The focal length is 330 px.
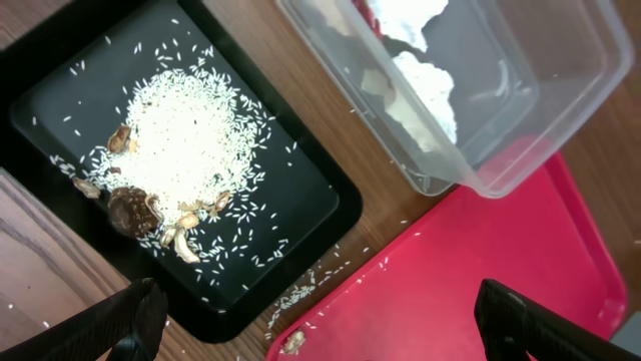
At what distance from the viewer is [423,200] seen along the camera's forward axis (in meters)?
0.354

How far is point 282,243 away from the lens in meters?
0.319

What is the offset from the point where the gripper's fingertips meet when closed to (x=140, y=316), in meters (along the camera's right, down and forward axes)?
(-0.046, 0.001, -0.012)

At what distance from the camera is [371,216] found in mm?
341

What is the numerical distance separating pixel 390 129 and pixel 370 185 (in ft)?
0.195

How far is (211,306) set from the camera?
0.309 metres

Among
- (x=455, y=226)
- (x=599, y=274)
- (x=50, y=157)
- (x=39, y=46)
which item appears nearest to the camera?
(x=39, y=46)

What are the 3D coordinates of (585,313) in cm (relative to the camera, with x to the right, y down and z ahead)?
(34.9, 17.4, 42.4)

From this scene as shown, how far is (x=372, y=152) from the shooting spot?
0.335 metres

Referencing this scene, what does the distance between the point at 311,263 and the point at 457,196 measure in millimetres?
183

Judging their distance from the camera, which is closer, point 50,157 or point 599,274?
point 50,157

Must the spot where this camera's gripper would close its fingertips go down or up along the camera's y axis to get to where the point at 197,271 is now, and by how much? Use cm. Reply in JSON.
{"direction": "down", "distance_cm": 5.0}

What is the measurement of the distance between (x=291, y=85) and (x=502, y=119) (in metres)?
0.235

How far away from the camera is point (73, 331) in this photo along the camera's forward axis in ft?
0.209

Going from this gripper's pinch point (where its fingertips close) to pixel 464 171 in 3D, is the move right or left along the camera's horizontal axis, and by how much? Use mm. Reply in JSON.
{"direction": "right", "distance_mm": 110}

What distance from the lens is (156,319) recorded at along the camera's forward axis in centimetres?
9.2

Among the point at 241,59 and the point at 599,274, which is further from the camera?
the point at 599,274

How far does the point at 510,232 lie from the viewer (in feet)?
1.263

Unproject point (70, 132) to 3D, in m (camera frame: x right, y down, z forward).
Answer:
(-0.209, -0.040, 0.268)

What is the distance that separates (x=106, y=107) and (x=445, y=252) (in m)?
0.363

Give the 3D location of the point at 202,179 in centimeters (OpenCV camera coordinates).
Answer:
(-10.8, -0.1, 29.6)

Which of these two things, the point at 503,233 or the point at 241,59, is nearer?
the point at 241,59

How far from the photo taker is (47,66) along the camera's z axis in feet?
0.833

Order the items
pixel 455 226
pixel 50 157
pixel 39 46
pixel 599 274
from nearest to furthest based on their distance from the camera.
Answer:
pixel 39 46 < pixel 50 157 < pixel 455 226 < pixel 599 274

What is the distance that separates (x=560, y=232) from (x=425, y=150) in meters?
0.249

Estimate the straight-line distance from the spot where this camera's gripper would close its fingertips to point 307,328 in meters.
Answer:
0.265

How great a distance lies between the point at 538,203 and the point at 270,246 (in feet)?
1.061
